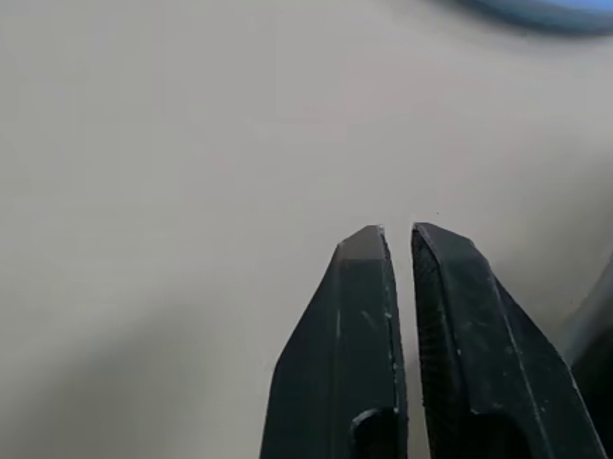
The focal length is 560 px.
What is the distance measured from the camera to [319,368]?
0.07 meters

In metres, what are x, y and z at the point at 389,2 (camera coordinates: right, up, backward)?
(0.049, 0.135, -0.319)

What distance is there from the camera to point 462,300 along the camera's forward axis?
0.231ft

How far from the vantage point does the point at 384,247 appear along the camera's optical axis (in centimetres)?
8.6

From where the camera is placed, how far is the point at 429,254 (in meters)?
0.08

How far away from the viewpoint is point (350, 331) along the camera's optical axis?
0.226 feet

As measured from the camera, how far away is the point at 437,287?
7.4 cm

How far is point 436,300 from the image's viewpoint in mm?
73

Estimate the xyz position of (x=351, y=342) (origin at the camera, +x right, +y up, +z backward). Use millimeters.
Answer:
(5, -14, -68)

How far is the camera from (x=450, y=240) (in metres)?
0.09

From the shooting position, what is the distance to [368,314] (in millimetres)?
71
